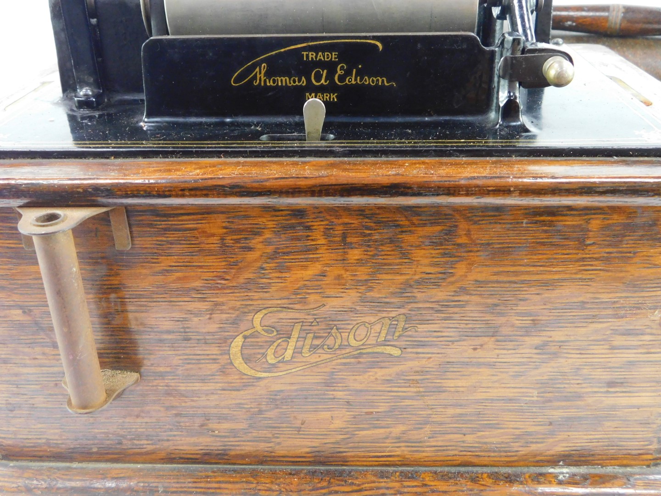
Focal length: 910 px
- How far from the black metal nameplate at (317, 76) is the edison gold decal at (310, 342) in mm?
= 94
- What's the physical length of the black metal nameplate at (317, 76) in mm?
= 123
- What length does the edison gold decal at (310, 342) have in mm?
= 66
